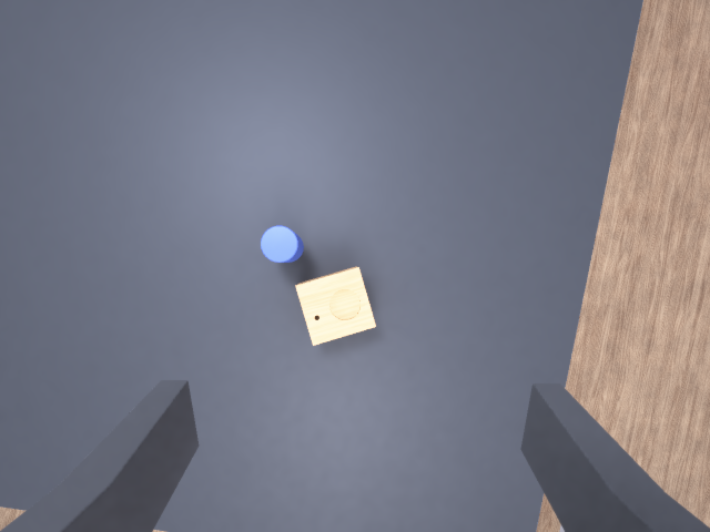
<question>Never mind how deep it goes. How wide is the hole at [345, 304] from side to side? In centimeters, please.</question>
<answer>3</answer>
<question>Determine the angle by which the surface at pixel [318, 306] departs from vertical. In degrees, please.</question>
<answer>90</answer>
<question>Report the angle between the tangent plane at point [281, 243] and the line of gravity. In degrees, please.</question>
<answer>90</answer>
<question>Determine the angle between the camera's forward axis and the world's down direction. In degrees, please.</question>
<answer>4</answer>
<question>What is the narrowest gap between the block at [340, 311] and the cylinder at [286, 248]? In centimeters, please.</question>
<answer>3</answer>
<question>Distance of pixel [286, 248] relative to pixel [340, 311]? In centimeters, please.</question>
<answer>9</answer>
